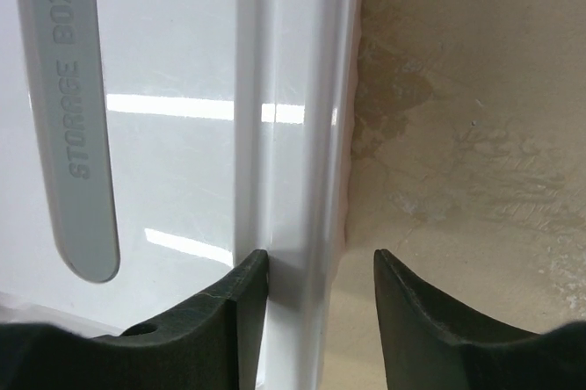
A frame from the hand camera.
Q1. How much left-right adjustment before the fingers are lined up with the lid at [146, 113]? Reply in plain English.
A1. About 7.1 centimetres to the left, I think.

Q2. How much more must the gripper move forward for its fingers to be level with the lid at [146, 113]? Reply in plain English.
A2. 4.8 centimetres from the fingertips.

